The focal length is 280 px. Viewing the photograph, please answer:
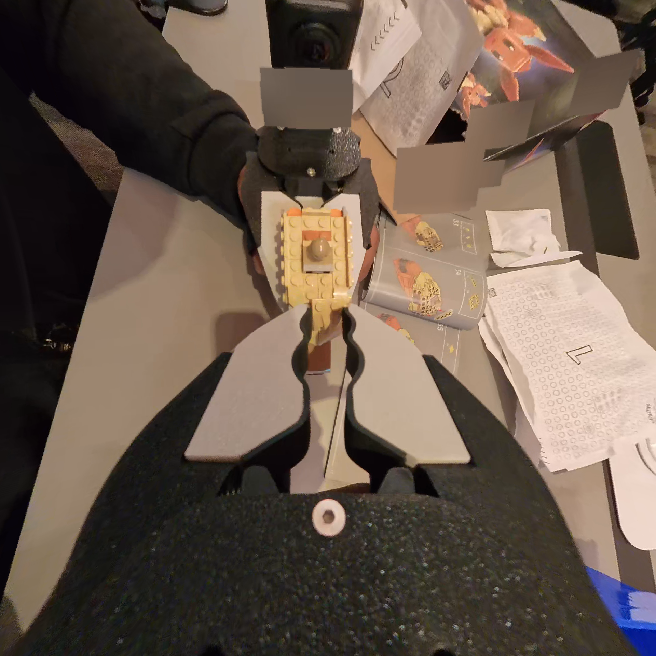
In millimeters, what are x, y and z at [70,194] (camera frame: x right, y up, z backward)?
(-232, 120, -248)

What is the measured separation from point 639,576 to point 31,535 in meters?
0.59

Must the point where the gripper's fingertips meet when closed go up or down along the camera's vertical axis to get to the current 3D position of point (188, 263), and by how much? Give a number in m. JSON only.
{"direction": "up", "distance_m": 0.056}

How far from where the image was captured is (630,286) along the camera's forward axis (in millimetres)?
394

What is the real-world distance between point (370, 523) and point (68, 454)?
294 millimetres

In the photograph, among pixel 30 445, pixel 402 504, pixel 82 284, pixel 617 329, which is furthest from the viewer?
pixel 617 329

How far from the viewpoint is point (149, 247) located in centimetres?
27.8

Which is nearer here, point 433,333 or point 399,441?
point 399,441

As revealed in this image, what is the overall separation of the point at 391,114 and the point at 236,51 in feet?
0.71

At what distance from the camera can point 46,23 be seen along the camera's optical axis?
0.22 m

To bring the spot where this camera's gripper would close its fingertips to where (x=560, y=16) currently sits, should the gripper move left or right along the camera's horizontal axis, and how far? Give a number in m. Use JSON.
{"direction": "right", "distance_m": 0.315}

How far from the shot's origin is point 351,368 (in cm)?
10.8

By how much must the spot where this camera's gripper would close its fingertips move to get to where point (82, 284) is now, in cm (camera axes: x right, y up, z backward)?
(-23.4, 3.2, -11.8)

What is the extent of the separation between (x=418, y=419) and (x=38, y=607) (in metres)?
0.33

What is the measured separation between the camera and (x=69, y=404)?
236mm

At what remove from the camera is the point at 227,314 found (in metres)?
0.28

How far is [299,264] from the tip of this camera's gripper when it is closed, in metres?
0.03

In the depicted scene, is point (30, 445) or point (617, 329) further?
point (617, 329)

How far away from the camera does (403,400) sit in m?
0.08

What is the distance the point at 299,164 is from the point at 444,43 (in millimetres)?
206

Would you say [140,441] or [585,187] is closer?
[140,441]

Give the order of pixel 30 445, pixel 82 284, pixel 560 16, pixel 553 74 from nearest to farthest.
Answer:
pixel 30 445 < pixel 82 284 < pixel 553 74 < pixel 560 16

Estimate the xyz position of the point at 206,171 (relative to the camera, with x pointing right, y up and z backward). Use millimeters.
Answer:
(-111, 143, -252)

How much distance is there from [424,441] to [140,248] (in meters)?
0.32

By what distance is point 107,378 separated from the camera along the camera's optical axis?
24.5cm

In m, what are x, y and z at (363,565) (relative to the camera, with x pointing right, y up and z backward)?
(0.006, -0.038, -0.044)

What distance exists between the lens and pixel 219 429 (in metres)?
0.07
